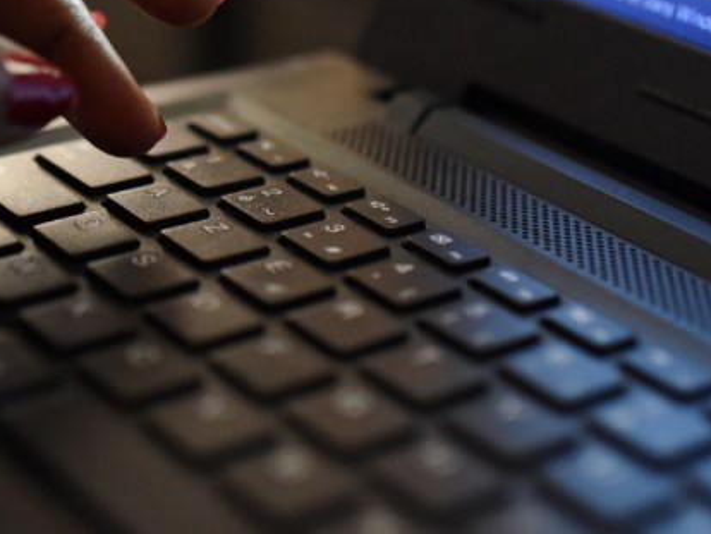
Prompt: How much farther away does the surface at (x=706, y=54) sit than the keyboard key at pixel (x=608, y=488)? Answer in a sentence.
Response: I'd say 0.085 m.

Prompt: From where this photo was taken, how far away is the surface at (x=536, y=72)? Tell me briefly.
Response: About 0.368 m from the camera.

Prompt: I want the one farther from the camera, the surface at (x=196, y=335) or the surface at (x=139, y=141). Tell me briefly.
Response: The surface at (x=139, y=141), by depth.

Prompt: What's the length of the vector from the keyboard key at pixel (x=608, y=488) to the surface at (x=196, y=335)? Answer in a sentence.
Response: That's roughly 0.057 m.

Prompt: How far is it from the surface at (x=706, y=54) over to the surface at (x=536, y=72)? Answer in a sentence.
Response: They're about 0.034 m apart.

